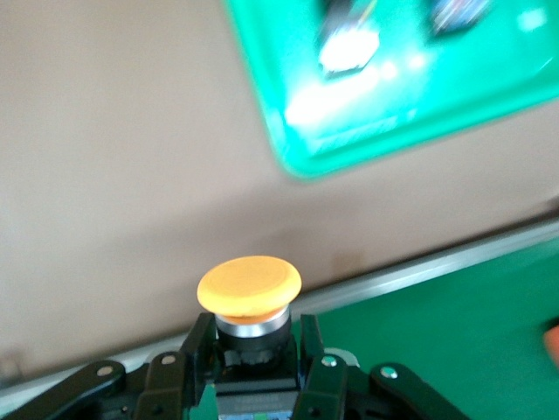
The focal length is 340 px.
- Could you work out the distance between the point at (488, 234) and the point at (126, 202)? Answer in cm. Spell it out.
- thirty-three centimetres
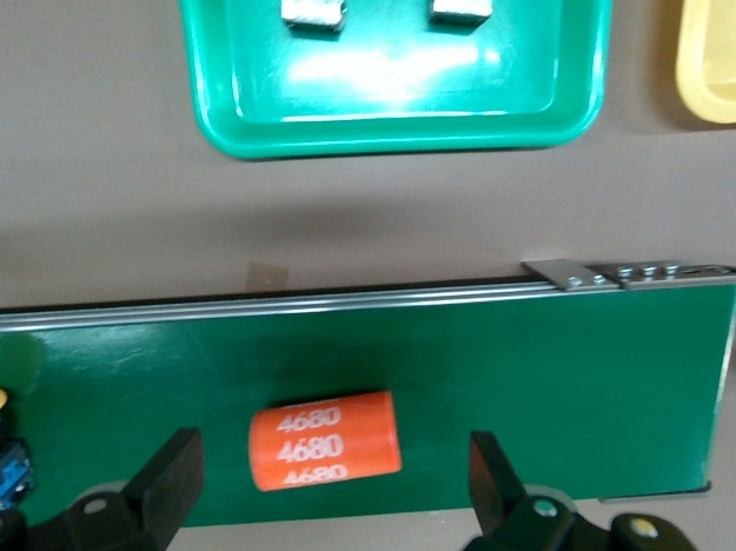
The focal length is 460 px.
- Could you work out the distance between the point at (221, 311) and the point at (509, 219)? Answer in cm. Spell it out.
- twenty centimetres
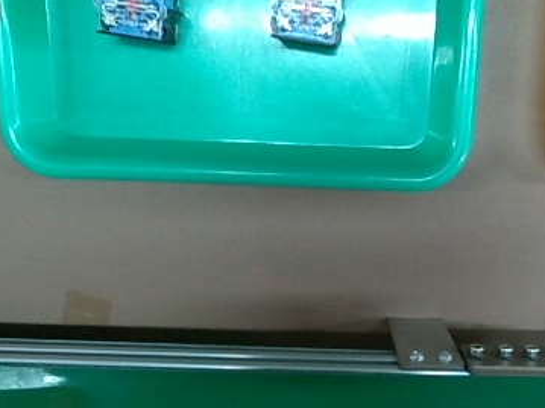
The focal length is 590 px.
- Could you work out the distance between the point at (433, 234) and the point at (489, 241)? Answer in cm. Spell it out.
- three centimetres
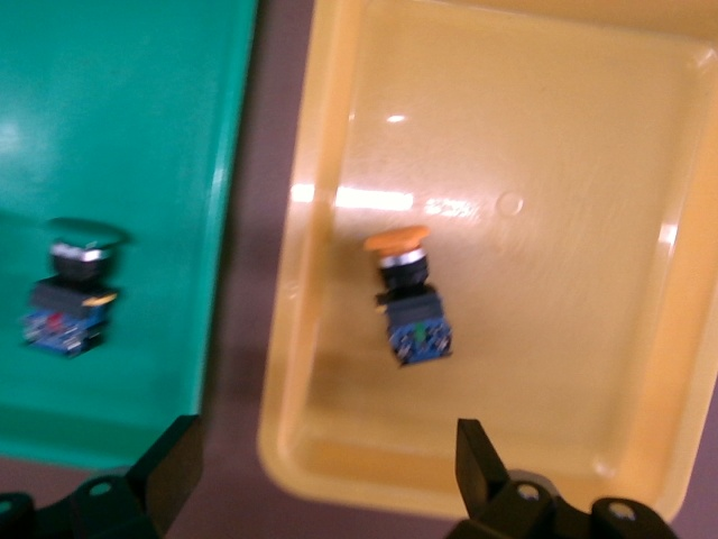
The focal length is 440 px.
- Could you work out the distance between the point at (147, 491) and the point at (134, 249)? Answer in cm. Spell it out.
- twenty centimetres
